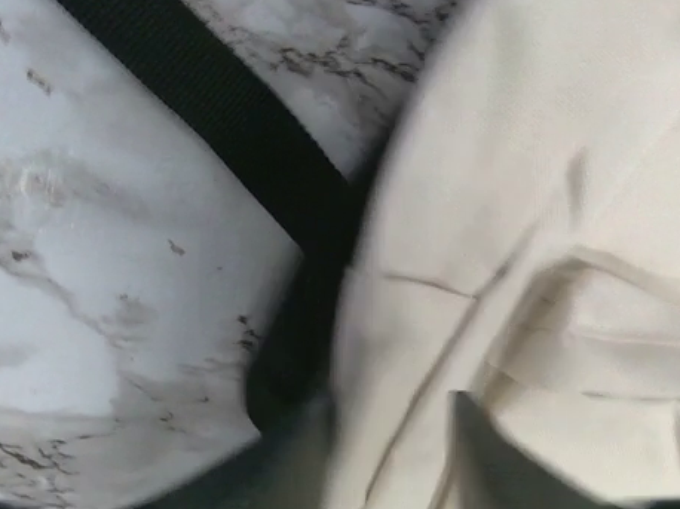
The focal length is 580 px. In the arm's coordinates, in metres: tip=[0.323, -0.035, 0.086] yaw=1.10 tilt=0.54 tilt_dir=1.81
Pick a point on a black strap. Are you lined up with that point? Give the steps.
Black strap: pixel (123, 5)
Going straight down, the gripper lands at: (340, 329)
Offset right in the image ≈ -0.042 m
Offset up in the image ≈ 0.089 m
Image right, in the arm's axes = (cos(yaw), sin(yaw)) = (cos(1.10), sin(1.10)) = (0.454, 0.891)
Image up, in the arm's axes = (-sin(yaw), cos(yaw)) = (-0.891, 0.454)
Move = offset right × image right + offset up × image up = -0.042 × (0.454, 0.891) + 0.089 × (-0.891, 0.454) = (-0.098, 0.003) m
Goal = tip + move = (0.323, -0.035) + (-0.098, 0.003) = (0.225, -0.032) m
Distance to move = √((-0.098)² + 0.003²) = 0.098 m
Lined up (within 0.02 m)? 0.098 ≥ 0.02, so no
